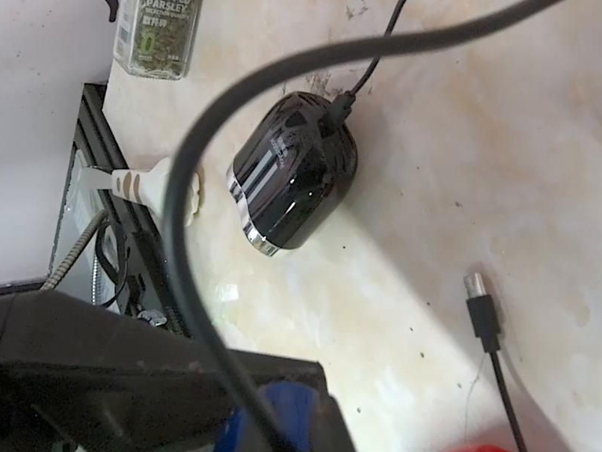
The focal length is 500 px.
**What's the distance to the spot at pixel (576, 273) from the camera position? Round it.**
The spot at pixel (576, 273) sits about 16cm away.

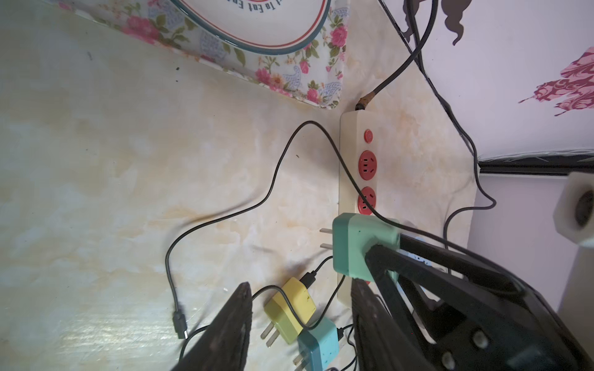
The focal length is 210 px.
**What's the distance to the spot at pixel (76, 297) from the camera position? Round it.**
The spot at pixel (76, 297) sits about 14cm away.

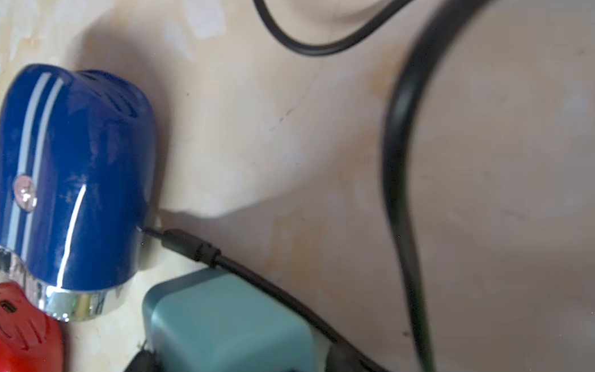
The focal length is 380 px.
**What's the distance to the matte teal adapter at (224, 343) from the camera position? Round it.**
The matte teal adapter at (224, 343) sits about 8cm away.

